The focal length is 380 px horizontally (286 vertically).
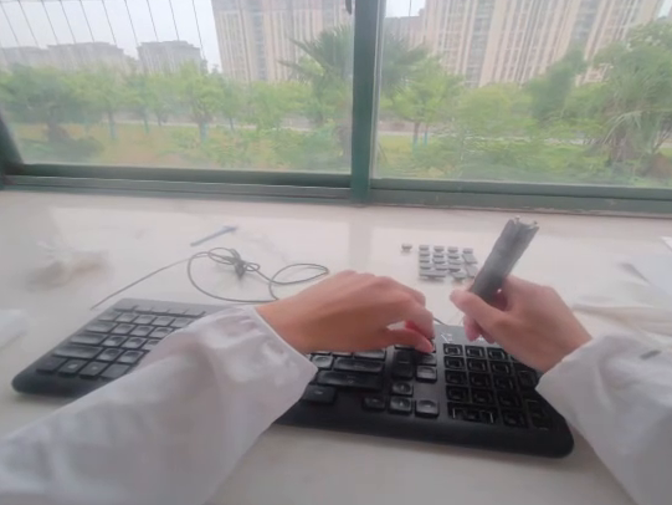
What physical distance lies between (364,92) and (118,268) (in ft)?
1.898

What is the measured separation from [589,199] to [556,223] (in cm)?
12.3

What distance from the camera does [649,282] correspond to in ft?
1.555

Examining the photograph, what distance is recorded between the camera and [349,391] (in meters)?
0.291

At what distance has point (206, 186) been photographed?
95.5 centimetres

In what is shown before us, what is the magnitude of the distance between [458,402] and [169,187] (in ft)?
3.059

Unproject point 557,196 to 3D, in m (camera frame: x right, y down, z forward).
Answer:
(0.486, -0.159, 0.822)

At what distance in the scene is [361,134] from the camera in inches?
30.74

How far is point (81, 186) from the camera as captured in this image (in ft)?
3.389

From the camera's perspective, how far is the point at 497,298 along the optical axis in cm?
31.0

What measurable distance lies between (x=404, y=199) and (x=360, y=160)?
148mm

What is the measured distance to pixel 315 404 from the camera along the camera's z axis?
284mm

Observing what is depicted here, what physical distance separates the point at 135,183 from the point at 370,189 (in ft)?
1.958

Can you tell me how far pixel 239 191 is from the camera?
3.105 feet

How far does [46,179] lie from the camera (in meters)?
1.031

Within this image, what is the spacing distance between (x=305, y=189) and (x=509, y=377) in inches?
27.75

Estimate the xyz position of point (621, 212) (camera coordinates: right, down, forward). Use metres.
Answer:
(0.621, -0.114, 0.807)

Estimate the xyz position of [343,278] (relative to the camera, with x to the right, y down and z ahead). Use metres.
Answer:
(0.007, 0.028, 0.306)
